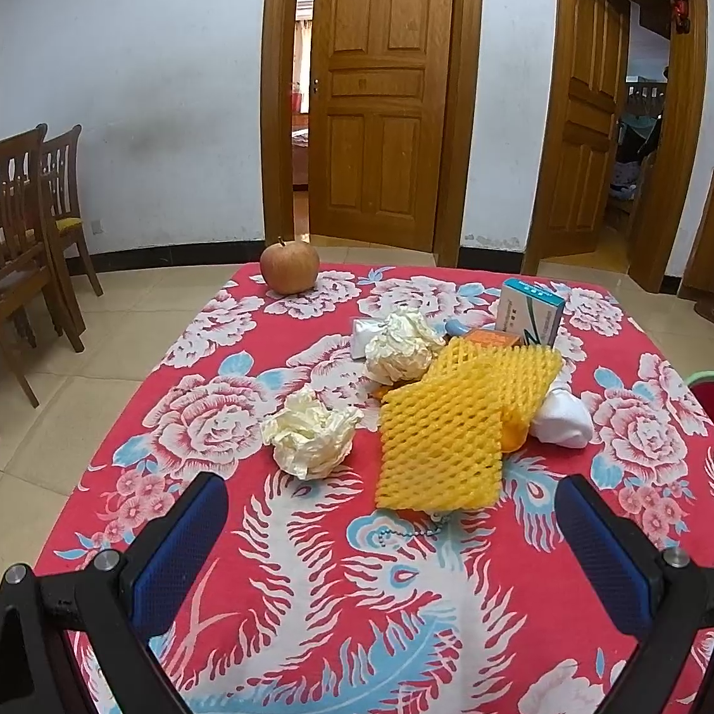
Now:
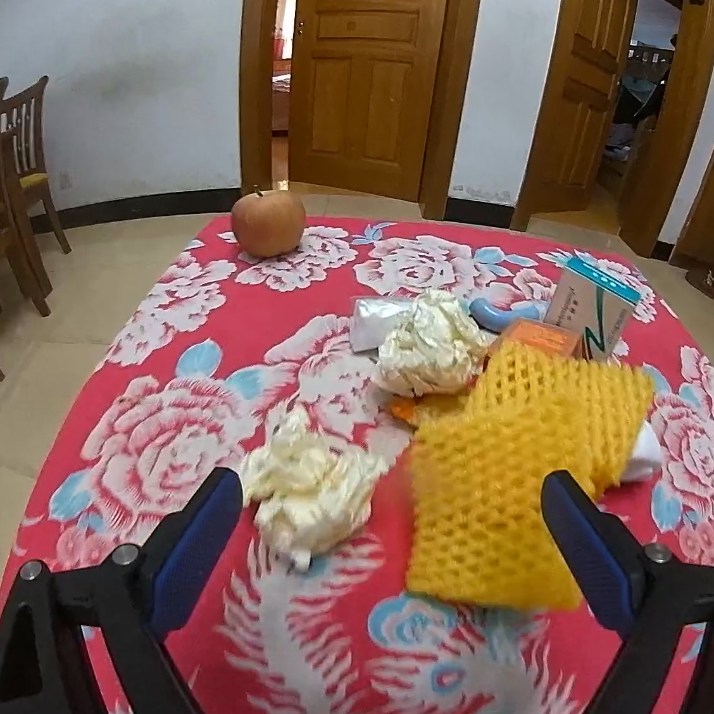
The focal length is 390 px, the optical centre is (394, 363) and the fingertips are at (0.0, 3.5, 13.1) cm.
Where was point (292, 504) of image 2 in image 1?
[297, 435]
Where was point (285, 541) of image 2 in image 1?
[290, 460]
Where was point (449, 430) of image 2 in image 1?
[405, 392]
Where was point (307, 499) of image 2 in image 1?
[308, 432]
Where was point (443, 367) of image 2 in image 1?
[407, 356]
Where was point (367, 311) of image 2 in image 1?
[361, 327]
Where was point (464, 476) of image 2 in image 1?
[414, 422]
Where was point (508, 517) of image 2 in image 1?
[442, 446]
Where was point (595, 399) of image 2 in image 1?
[512, 370]
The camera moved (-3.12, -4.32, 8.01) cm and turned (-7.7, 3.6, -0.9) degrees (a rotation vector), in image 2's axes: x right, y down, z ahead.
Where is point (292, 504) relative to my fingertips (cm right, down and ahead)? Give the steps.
In image 1: (297, 435)
Lens distortion: small
Corrected for the turn = (297, 435) rotated by (7.7, -3.6, 0.9) degrees = (272, 381)
Shift in y = 381 - 504 = -123 px
Pixels from centre = 381 - 363 = 18 px
Depth = (focal length * move down - pixels from centre * move ahead) / shift = (390 * (-4.32) - 18 * 8.01) / (-123) = (-1684.8 - 144.18) / (-123) = -1828.98 / (-123) = 14.9 cm
Right of the camera ≈ -4.1 cm
Down from the camera ≈ 5.8 cm
Offset = (right, down, depth) - fingertips = (-4.1, 5.8, 14.9) - (0.0, 3.5, 13.1) = (-4.1, 2.3, 1.8) cm
Is that point where the fingertips would close? no
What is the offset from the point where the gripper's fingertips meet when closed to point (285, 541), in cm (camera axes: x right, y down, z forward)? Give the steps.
In image 1: (290, 460)
Lens distortion: too large to triangulate
Depth by eye ≈ 13.7 cm
Right of the camera ≈ -4.3 cm
Down from the camera ≈ 7.0 cm
Offset = (right, down, depth) - fingertips = (-4.3, 7.0, 13.7) - (0.0, 3.5, 13.1) = (-4.3, 3.5, 0.6) cm
Is that point where the fingertips would close? no
